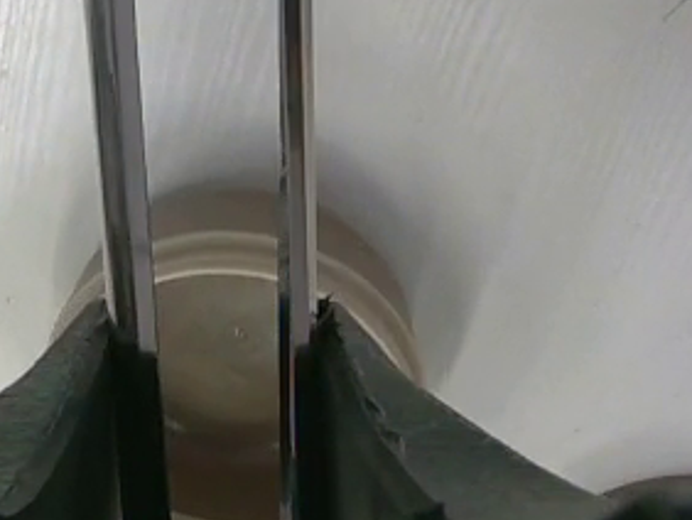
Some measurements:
Work out how far point (141, 405) is from the camera's viewpoint.
Options: 119 mm | 65 mm | 35 mm | 19 mm
119 mm
What's the distance to point (641, 126) from the camera position?
Options: 298 mm | 532 mm
298 mm
is point (435, 305) further away than 750 mm from cam
Options: No | Yes
No
i need the depth for point (369, 133)
Options: 157 mm | 83 mm | 296 mm | 561 mm
296 mm
Tell me the distance between point (526, 118) and point (141, 405).
Options: 203 mm | 345 mm
203 mm
Tell me if point (526, 118) is nearer to the camera than 400 mm.
Options: No | Yes
Yes
How far does point (241, 374) lie from the point of view of this shot?
Options: 54 mm | 332 mm | 181 mm | 98 mm
332 mm
Find the distance between point (438, 283) and the camera.
Options: 501 mm | 322 mm
322 mm
